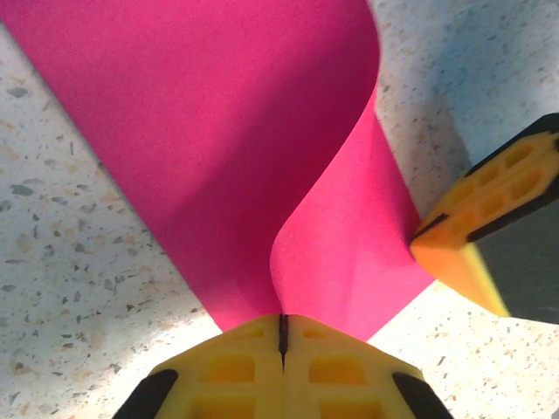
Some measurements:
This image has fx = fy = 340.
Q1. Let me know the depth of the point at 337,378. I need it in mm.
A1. about 70 mm

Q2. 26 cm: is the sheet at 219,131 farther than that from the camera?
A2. no

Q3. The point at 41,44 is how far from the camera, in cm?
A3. about 9.1 cm

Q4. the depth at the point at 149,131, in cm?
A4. about 10.4 cm

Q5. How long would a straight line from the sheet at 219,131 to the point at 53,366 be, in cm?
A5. about 8.8 cm

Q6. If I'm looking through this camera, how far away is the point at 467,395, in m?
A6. about 0.176 m

